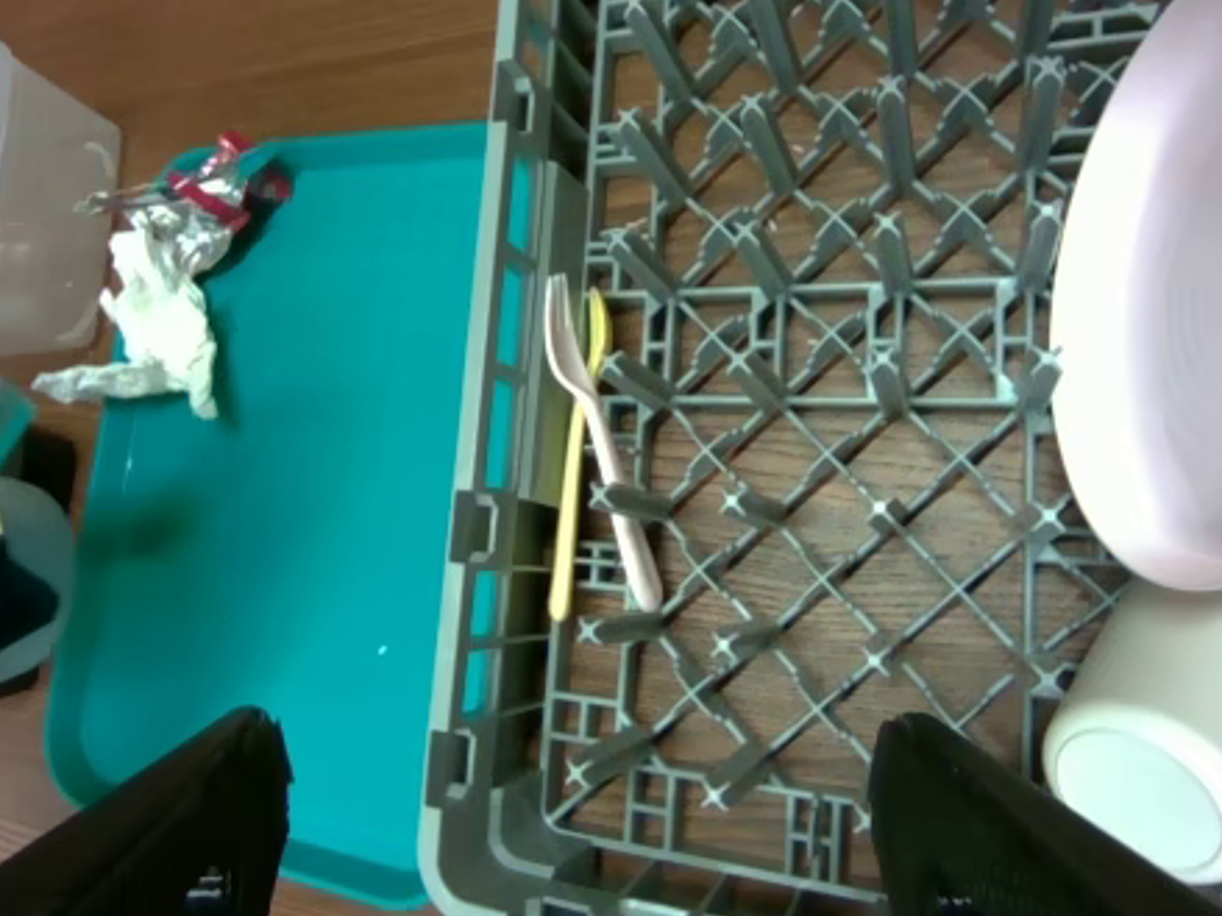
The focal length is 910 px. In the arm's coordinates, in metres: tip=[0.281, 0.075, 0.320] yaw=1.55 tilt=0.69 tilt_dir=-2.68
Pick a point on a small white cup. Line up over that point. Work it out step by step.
Small white cup: at (1217, 708)
Spot straight below the gripper: (849, 627)
Gap right in the image: about 0.107 m
Gap up in the image: about -0.017 m
Image right, in the arm's axes = (cos(yaw), sin(yaw)) = (cos(1.55), sin(1.55)) = (0.021, 1.000)
Image up, in the arm's axes = (-sin(yaw), cos(yaw)) = (-1.000, 0.021)
Move = gap right * image right + gap up * image up = 0.107 * (0.021, 1.000) + (-0.017) * (-1.000, 0.021) = (0.019, 0.107) m
Target = tip + move = (0.281, 0.075) + (0.019, 0.107) = (0.300, 0.182) m
Distance to move = sqrt(0.019^2 + 0.107^2) = 0.109 m
Lined up before moving (within 0.02 m)? 0.109 >= 0.02, so no
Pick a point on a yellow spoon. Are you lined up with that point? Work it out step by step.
Yellow spoon: at (594, 302)
Spot straight below the gripper: (849, 627)
Gap right in the image: about -0.110 m
Gap up in the image: about 0.153 m
Image right, in the arm's axes = (cos(yaw), sin(yaw)) = (cos(1.55), sin(1.55)) = (0.021, 1.000)
Image up, in the arm's axes = (-sin(yaw), cos(yaw)) = (-1.000, 0.021)
Move = gap right * image right + gap up * image up = -0.110 * (0.021, 1.000) + 0.153 * (-1.000, 0.021) = (-0.155, -0.107) m
Target = tip + move = (0.281, 0.075) + (-0.155, -0.107) = (0.126, -0.032) m
Distance to move = sqrt((-0.155)^2 + (-0.107)^2) = 0.188 m
Lined up (within 0.02 m)? 0.188 >= 0.02, so no
